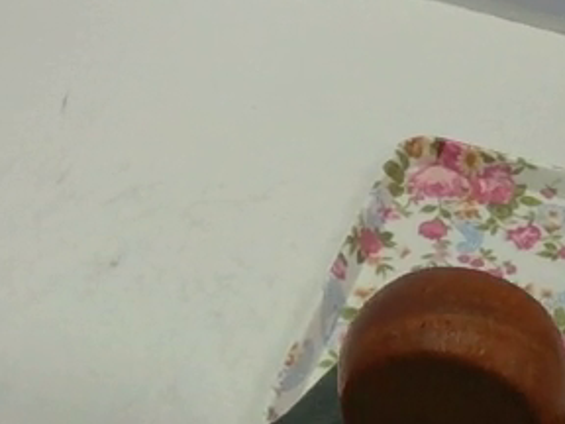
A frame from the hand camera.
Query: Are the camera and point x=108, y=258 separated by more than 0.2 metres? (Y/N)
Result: Y
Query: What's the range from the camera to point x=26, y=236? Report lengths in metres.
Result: 0.486 metres.
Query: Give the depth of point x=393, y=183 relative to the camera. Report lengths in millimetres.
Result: The depth is 476 millimetres.
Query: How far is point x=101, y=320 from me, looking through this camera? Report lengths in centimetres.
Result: 44.5 centimetres, roughly.
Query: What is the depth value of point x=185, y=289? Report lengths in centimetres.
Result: The depth is 45.3 centimetres.
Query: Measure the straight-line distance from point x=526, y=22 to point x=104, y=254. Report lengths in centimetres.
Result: 33.0 centimetres or so.
